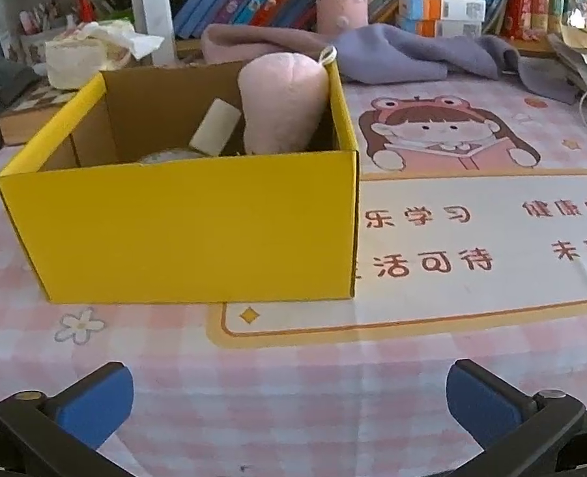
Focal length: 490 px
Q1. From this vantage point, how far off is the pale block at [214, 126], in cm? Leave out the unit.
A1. 43.3

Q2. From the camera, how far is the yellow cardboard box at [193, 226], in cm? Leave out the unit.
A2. 29.8

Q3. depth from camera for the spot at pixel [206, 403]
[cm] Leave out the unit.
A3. 31.5

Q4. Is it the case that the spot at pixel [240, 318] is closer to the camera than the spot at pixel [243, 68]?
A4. yes

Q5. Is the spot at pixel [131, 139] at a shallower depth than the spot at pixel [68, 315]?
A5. no

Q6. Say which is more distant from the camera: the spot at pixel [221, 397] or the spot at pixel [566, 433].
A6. spot at pixel [221, 397]

